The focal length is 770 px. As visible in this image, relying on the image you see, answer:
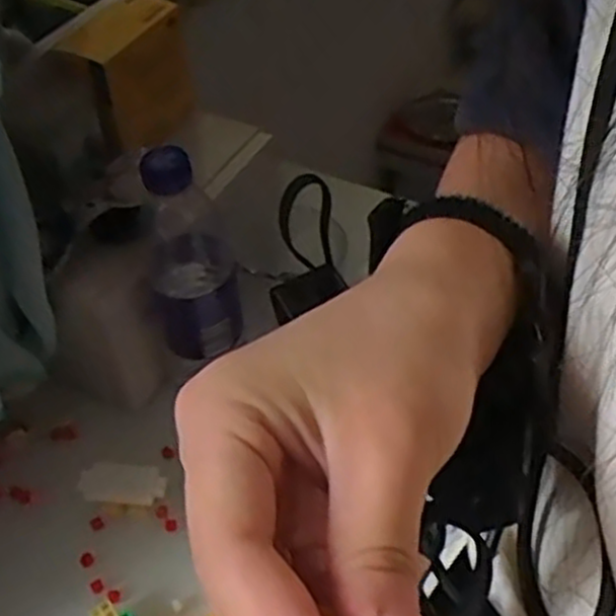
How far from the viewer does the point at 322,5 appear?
3.301 ft

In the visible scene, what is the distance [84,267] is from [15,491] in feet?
0.57

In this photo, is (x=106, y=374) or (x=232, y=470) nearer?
(x=232, y=470)

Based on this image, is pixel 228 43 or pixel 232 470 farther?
pixel 228 43

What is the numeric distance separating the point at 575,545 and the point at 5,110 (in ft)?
1.47

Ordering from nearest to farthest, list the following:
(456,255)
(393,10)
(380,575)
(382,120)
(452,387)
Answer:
(380,575), (452,387), (456,255), (393,10), (382,120)

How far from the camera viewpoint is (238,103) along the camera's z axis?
96.1 centimetres

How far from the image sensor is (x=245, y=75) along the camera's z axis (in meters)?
0.93

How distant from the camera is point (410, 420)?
188mm

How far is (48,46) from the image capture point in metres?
0.56

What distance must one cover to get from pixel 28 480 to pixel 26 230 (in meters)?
0.20

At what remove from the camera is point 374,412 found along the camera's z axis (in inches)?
7.37

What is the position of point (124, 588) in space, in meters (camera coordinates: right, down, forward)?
(-0.123, 0.186, 0.516)

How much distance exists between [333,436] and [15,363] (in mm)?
439

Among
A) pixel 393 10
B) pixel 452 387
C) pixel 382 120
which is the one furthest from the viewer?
pixel 382 120

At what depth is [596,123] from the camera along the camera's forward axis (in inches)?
8.69

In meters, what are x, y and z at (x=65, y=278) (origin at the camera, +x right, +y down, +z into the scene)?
(-0.168, -0.021, 0.523)

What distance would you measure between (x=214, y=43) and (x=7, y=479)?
1.615 feet

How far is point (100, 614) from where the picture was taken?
484 millimetres

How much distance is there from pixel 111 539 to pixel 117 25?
381 mm

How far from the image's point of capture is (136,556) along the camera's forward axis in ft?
1.75

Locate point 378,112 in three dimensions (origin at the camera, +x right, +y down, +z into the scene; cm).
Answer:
(12.1, -33.4, 131.0)
